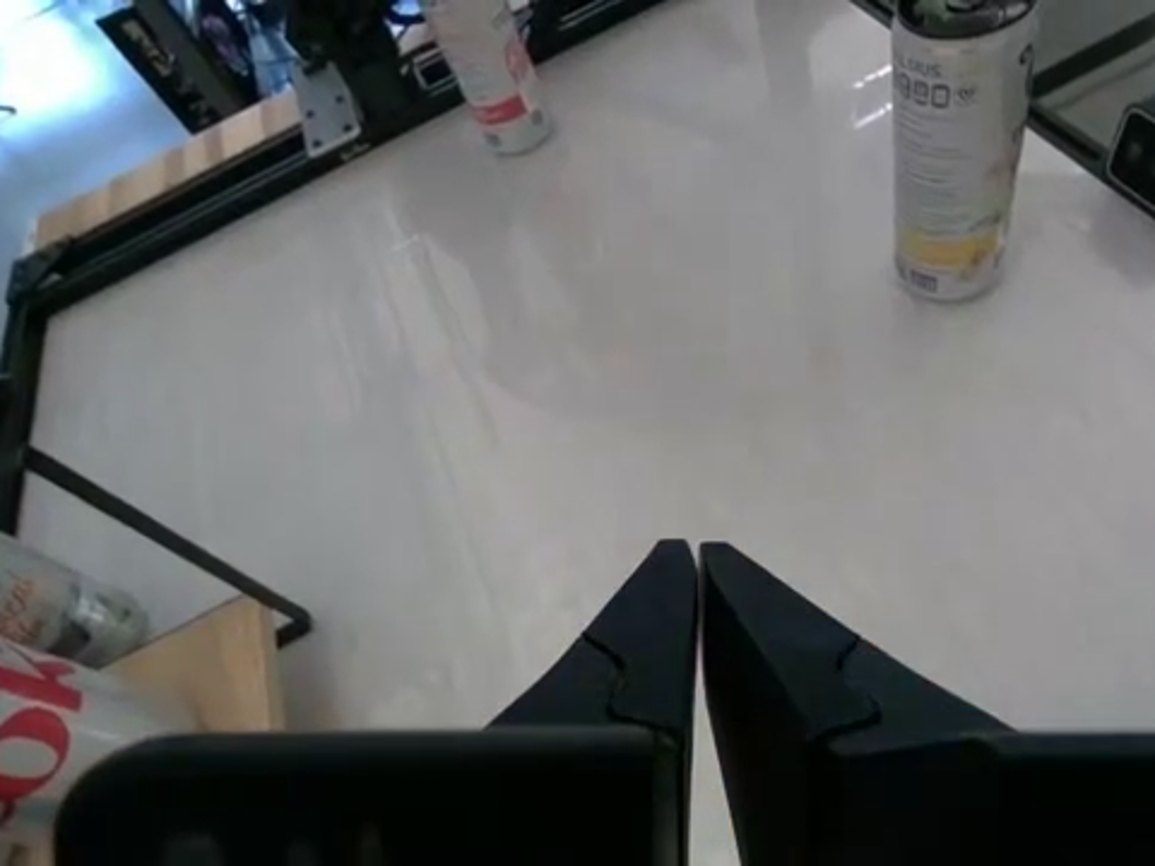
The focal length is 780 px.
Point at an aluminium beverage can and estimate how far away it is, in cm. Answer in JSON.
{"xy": [963, 39], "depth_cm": 30.3}
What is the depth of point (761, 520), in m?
0.400
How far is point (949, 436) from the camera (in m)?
0.393
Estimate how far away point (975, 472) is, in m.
0.380
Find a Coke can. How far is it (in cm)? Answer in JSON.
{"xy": [482, 70], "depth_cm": 55.8}
